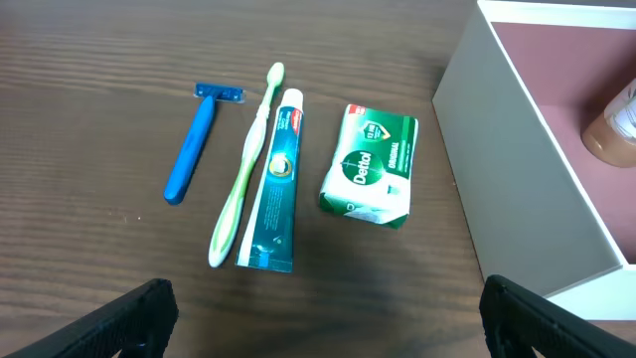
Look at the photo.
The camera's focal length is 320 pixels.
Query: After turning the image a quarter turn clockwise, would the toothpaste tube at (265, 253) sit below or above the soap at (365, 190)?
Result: above
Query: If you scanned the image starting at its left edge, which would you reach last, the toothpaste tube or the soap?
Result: the soap
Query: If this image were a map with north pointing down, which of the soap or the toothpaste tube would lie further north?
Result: the toothpaste tube
